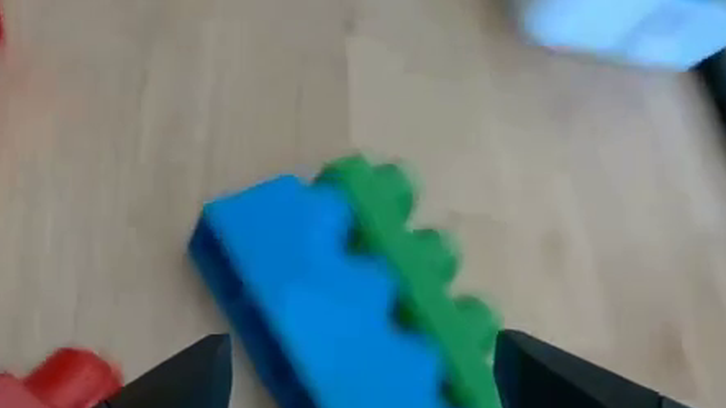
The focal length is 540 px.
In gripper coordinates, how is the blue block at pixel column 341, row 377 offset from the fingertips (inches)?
0.1 left / 1.3 down / 1.8 forward

